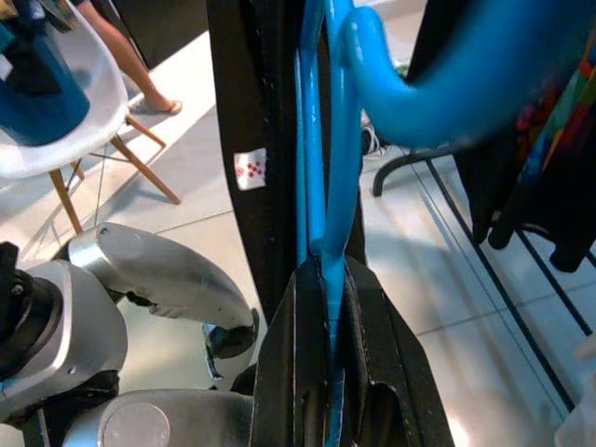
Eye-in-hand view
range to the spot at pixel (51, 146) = 951 mm
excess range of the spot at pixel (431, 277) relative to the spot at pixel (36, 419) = 701 mm
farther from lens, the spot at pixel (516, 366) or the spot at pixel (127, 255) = The spot at pixel (516, 366)
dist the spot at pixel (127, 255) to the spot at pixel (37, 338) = 147 mm
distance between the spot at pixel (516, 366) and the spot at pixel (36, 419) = 921 mm
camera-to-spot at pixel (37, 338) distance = 283 mm
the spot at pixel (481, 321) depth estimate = 919 mm
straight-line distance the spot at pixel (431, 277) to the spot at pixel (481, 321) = 159 mm
